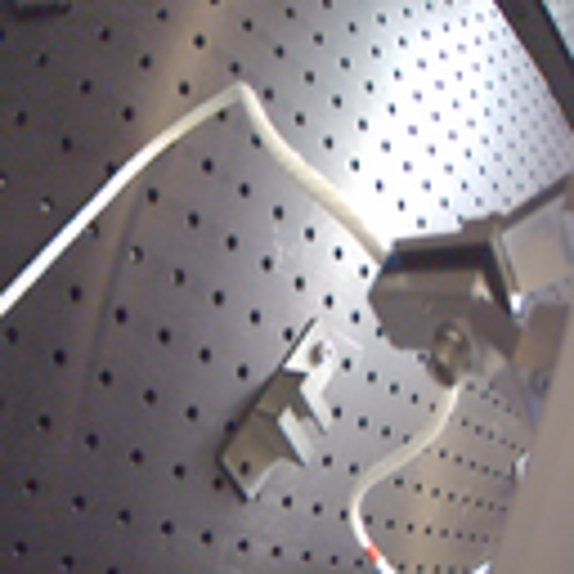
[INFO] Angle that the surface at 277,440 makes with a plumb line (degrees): 3
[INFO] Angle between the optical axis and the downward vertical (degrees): 35
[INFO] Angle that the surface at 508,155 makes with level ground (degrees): 0
